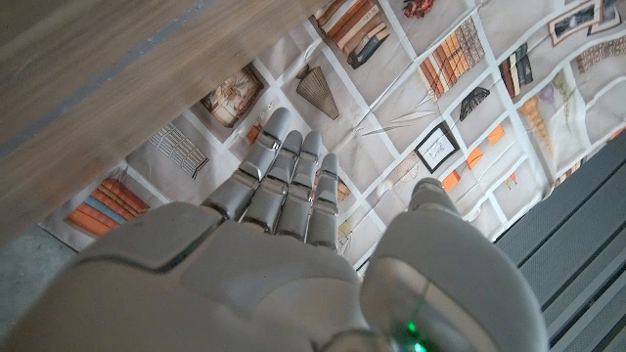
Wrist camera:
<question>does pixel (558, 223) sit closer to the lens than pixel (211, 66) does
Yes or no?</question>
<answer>no</answer>
